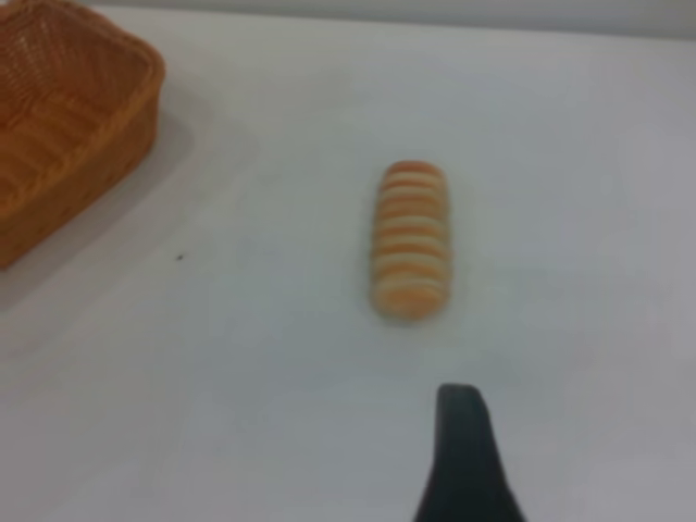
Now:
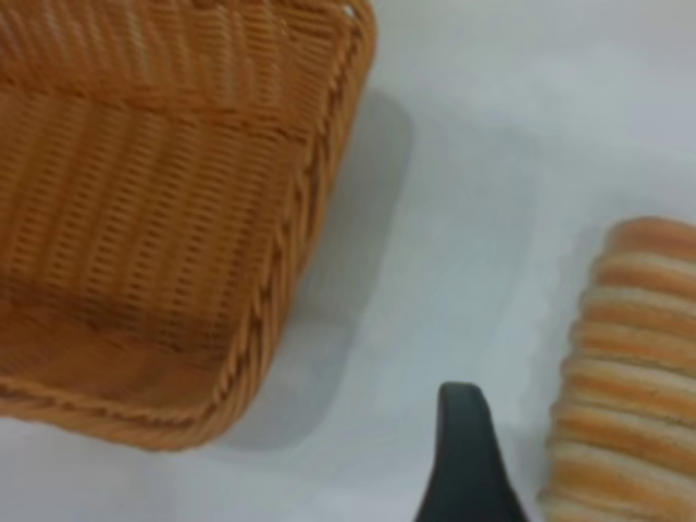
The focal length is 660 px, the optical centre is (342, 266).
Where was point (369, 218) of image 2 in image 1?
[271, 199]
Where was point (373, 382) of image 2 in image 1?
[285, 275]
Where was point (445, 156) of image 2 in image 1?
[309, 166]
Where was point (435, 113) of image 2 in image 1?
[301, 148]
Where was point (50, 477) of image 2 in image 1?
[82, 358]
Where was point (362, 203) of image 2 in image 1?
[266, 192]
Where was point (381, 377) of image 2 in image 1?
[289, 272]
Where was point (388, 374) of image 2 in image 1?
[293, 270]
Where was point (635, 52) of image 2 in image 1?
[400, 114]
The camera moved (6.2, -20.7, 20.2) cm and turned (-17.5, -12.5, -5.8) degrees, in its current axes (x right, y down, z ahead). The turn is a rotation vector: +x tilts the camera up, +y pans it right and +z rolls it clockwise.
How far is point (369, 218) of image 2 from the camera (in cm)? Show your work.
Match in image 1: (271, 199)
Lens distortion: small
Corrected for the turn = (271, 199) rotated by (17.5, 12.5, 5.8) degrees = (435, -19)
Disparity in y = -19 − 218 = -237 px
Pixels from centre = -19 − 266 = -285 px
Depth = (focal length × move down − pixels from centre × move ahead) / disparity = (660 × (-20.7) − (-285) × 20.2) / (-237) = (-13662 − (-5757)) / (-237) = -7905 / (-237) = 33.4 cm
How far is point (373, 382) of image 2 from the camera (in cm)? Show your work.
Match in image 1: (285, 275)
Lens distortion: small
Corrected for the turn = (285, 275) rotated by (17.5, 12.5, 5.8) degrees = (441, 68)
Disparity in y = 68 − 382 = -314 px
Pixels from centre = 68 − 266 = -198 px
Depth = (focal length × move down − pixels from centre × move ahead) / disparity = (660 × (-20.7) − (-198) × 20.2) / (-314) = (-13662 − (-3999.6)) / (-314) = -9662.4 / (-314) = 30.8 cm
